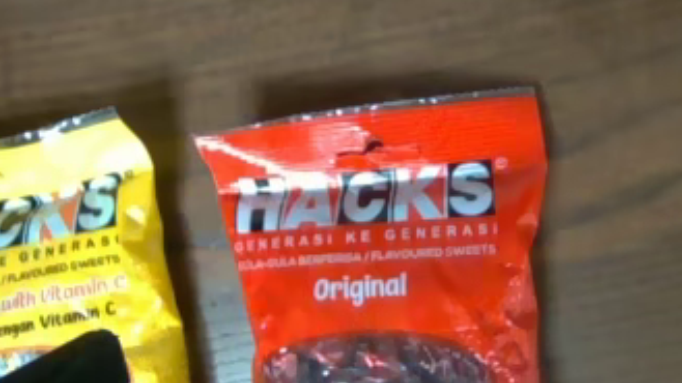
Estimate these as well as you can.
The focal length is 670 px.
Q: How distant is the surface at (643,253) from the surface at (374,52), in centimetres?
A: 11.8 centimetres
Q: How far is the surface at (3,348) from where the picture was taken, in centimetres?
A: 25.3 centimetres
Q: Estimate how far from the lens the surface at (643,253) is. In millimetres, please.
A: 222 millimetres
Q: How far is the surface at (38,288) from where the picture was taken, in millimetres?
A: 249 millimetres
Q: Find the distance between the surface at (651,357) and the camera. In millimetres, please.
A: 224 millimetres
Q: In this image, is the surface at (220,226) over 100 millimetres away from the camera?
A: yes
